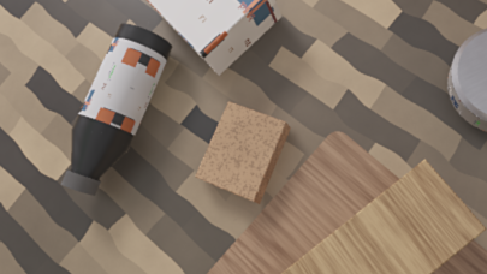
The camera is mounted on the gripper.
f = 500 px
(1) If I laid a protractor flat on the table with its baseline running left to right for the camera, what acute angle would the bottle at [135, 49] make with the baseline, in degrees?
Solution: 69
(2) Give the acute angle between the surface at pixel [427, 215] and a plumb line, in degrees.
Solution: 90
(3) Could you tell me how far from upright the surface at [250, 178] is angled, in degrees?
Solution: 90
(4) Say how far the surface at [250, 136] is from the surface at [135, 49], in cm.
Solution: 12.9
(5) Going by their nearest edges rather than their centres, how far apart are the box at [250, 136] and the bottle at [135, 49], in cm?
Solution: 7.0
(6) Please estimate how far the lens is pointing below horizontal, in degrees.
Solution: 70
